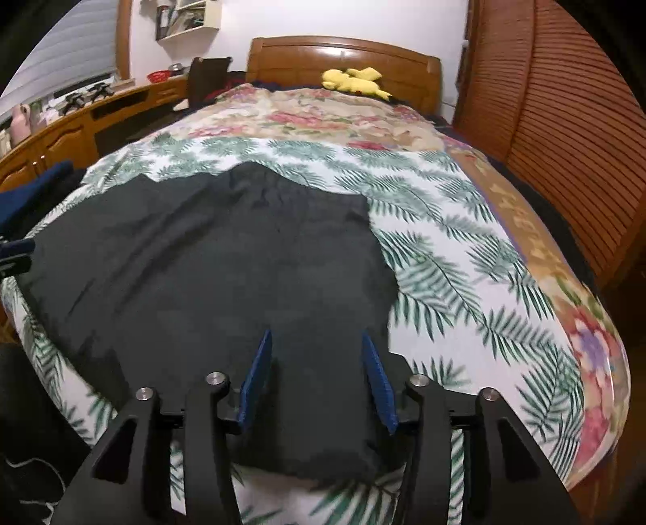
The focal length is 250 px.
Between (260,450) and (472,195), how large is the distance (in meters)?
0.508

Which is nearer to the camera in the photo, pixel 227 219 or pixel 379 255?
pixel 379 255

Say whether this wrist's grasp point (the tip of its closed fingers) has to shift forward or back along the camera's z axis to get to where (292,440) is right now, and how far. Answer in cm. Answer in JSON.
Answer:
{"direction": "back", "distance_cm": 2.6}

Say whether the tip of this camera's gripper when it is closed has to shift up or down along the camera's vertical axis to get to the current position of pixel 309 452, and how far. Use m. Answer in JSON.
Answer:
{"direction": "down", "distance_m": 0.055}

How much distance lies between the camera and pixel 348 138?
2.272 feet

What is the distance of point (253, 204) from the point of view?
29.0 centimetres

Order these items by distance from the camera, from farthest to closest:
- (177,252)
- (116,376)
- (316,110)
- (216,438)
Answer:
1. (316,110)
2. (177,252)
3. (116,376)
4. (216,438)

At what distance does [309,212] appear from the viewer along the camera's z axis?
0.950 ft

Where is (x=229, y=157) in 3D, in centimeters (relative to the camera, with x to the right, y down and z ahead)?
(-20.6, -26.1, 52.2)

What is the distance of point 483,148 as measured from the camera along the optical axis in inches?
35.85

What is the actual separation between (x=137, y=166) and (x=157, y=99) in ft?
4.293

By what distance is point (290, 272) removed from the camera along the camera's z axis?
204 mm

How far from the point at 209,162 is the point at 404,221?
17.19 inches

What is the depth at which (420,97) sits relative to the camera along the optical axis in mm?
1396

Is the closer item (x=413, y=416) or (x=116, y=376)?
(x=413, y=416)

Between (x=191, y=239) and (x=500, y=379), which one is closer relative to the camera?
(x=500, y=379)

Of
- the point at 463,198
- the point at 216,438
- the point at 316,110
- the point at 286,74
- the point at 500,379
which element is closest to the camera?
the point at 216,438

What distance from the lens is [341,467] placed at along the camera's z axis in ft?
0.308

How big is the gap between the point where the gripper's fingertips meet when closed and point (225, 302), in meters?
0.082

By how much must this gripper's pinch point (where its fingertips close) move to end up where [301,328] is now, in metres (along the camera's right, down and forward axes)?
(-0.011, 0.003, 0.030)

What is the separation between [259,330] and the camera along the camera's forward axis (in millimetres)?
158

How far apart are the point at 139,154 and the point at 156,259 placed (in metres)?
0.611

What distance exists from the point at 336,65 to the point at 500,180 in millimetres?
1559

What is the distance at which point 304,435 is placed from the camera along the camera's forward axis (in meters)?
0.106

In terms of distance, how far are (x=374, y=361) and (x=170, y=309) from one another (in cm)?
14.9

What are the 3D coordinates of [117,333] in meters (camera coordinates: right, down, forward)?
(-0.147, 0.049, 0.136)

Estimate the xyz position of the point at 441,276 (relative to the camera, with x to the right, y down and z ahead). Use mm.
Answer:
(149, 10, 269)
